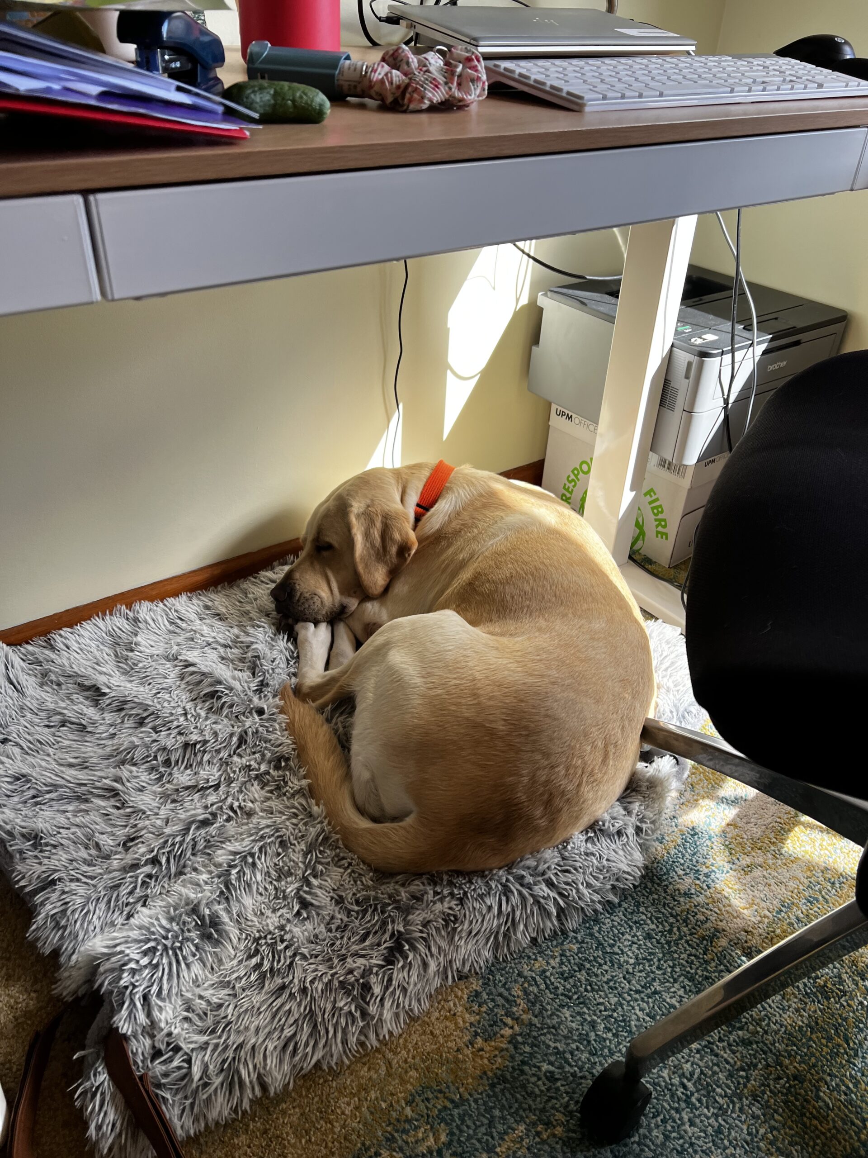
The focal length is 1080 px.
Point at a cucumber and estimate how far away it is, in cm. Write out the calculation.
Position in the image: (280, 101)
Endpoints: (224, 92), (330, 108)
Span in the image = sqrt((330 - 224)^2 + (108 - 92)^2) = 107 px
Real span: about 7.9 cm
Depth = focal length * real span / span in the image = 1080 * 7.9 / 107 = 79.7 cm
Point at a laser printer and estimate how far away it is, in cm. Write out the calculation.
Position in the image: (687, 358)
Endpoints: (530, 363), (838, 346)
Span in the image = sqrt((838 - 530)^2 + (363 - 346)^2) = 308 px
Real span: about 43.4 cm
Depth = focal length * real span / span in the image = 1080 * 43.4 / 308 = 152.2 cm
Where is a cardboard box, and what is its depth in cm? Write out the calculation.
Position in the image: (656, 498)
Endpoints: (548, 445), (698, 524)
Span in the image = sqrt((698 - 548)^2 + (524 - 445)^2) = 170 px
Real span: about 25.3 cm
Depth = focal length * real span / span in the image = 1080 * 25.3 / 170 = 160.7 cm
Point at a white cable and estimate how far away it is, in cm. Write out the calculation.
Position in the image: (751, 314)
Endpoints: (740, 210), (747, 427)
Span in the image = sqrt((747 - 740)^2 + (427 - 210)^2) = 217 px
Real span: about 31.1 cm
Depth = focal length * real span / span in the image = 1080 * 31.1 / 217 = 154.8 cm
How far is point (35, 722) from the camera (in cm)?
124.7
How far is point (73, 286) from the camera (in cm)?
70.2
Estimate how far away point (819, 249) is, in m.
1.589
